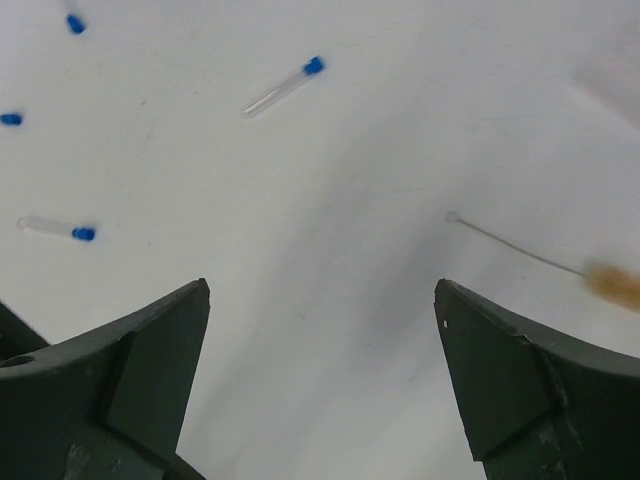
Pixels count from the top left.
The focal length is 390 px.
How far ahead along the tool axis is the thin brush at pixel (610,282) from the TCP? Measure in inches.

3.3 in.

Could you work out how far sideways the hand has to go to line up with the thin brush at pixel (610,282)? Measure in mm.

Right 222 mm.

